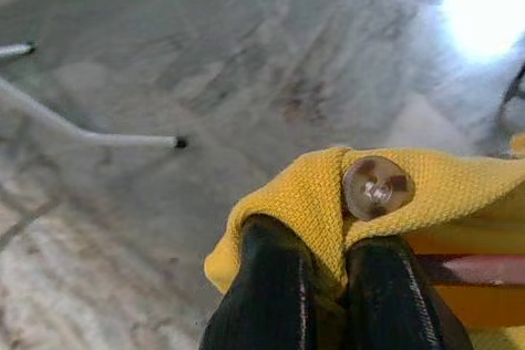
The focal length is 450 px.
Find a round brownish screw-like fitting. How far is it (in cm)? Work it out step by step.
Location: (378, 188)
Opposite edges: (345, 198), (404, 174)
Size in pixels = √((404 − 345)² + (198 − 174)²) = 64 px
True size ≈ 1.2 cm
Distance = focal length × true size ÷ size in pixels = 450 × 1.2 ÷ 64 = 8.4 cm
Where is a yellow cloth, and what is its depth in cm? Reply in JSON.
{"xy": [474, 205], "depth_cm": 8.2}
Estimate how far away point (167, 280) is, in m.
0.83
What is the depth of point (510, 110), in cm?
122.4
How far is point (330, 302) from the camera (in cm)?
8.1
